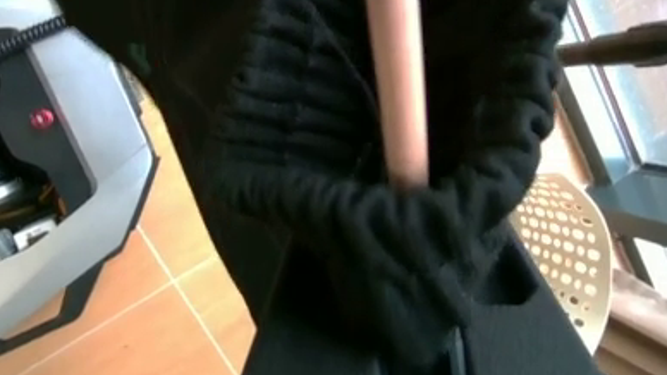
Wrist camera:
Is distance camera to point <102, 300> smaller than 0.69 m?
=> No
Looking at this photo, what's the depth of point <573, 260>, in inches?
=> It's 44 in away.
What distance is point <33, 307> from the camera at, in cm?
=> Depth: 83 cm.
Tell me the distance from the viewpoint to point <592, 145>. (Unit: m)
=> I'd say 1.32 m.
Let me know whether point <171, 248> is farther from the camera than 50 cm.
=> Yes
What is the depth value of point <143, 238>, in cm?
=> Depth: 112 cm.
